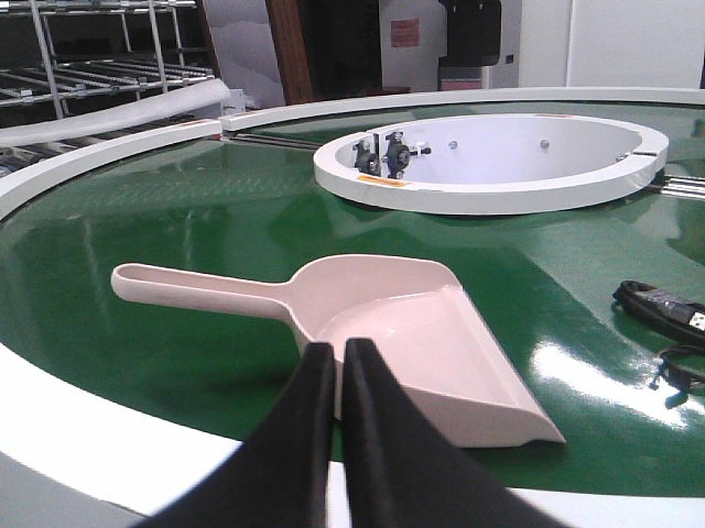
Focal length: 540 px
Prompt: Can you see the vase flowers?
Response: No.

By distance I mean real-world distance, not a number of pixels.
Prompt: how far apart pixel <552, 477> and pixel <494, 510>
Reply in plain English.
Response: The straight-line distance between pixel <552, 477> and pixel <494, 510> is 286 mm.

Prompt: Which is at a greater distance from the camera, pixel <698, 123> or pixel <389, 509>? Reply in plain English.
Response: As for pixel <698, 123> and pixel <389, 509>, the farther away is pixel <698, 123>.

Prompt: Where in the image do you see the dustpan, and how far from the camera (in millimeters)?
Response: <386, 331>, 453 mm

